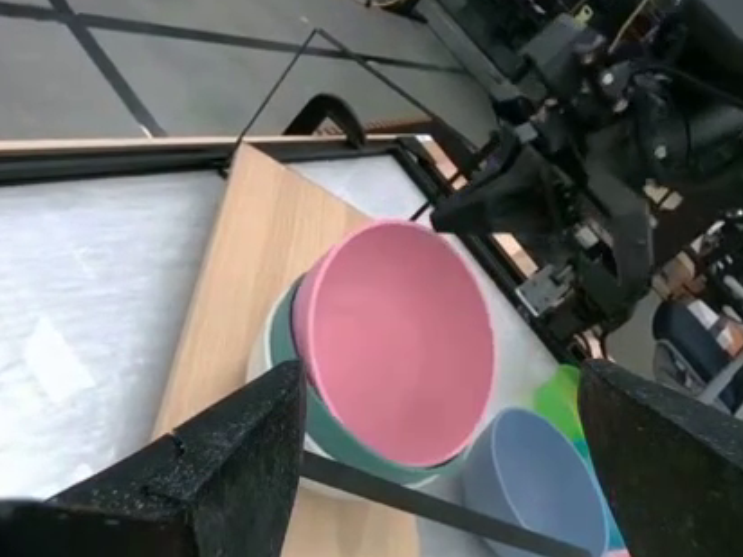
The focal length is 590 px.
**Question:** As viewed from the wrist camera, by how much is the teal bowl located at x=332, y=435 above or below the gripper's line? Reply in plain English.
**Answer:** According to the wrist camera, the teal bowl located at x=332, y=435 sits relative to the claw's center line at 4.7 in down.

**Question:** Along the tool's pointing axis, how far past the tip is the teal bowl located at x=332, y=435? Reply in plain English.
**Answer:** The forward distance from the fingertips along the gripper's axis to the teal bowl located at x=332, y=435 is 6.3 in.

**Question:** Please report the left/right offset of the teal bowl located at x=332, y=435 from the gripper. Reply in plain English.
**Answer:** I need to move sideways to line up with the teal bowl located at x=332, y=435, and the move is 1.6 in to the left.

